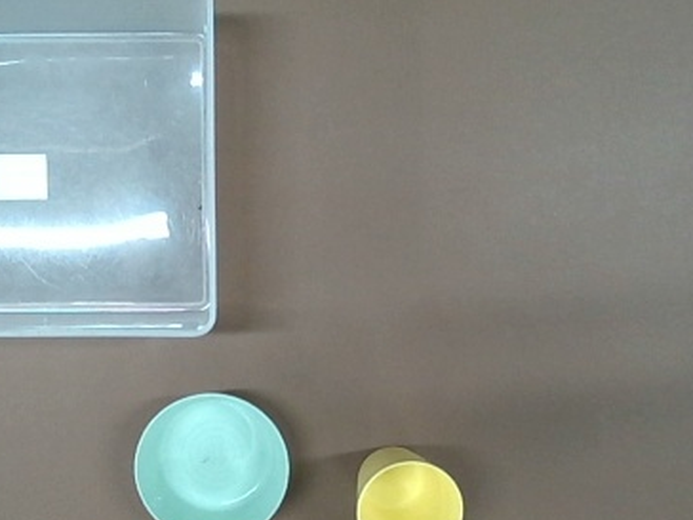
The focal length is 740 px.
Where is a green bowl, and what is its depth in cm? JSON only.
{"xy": [210, 454], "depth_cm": 61.2}
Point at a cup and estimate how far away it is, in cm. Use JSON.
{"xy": [408, 503], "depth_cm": 60.8}
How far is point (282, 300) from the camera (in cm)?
60.0
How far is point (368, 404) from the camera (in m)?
0.61
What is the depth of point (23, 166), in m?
0.58
